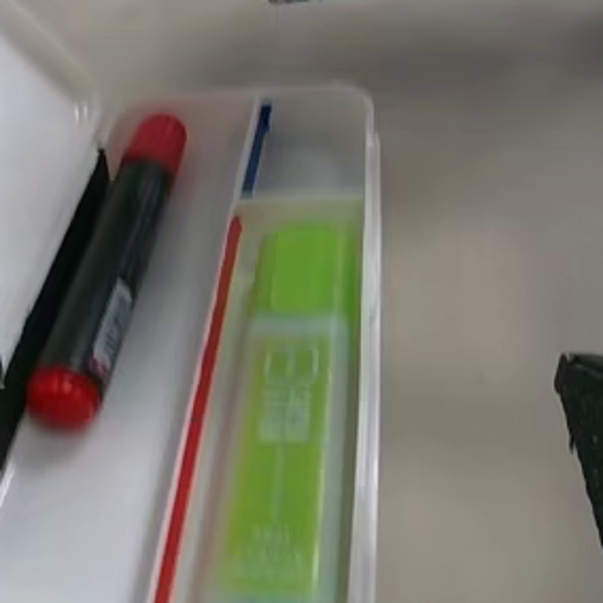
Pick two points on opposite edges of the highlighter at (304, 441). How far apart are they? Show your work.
Physical size ≈ 2.3 cm
Opposite edges: (235, 431), (344, 448)
Size in pixels = √((344 − 235)² + (448 − 431)²) = 110 px
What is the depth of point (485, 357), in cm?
19.7
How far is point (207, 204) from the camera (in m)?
0.249
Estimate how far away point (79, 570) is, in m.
0.168
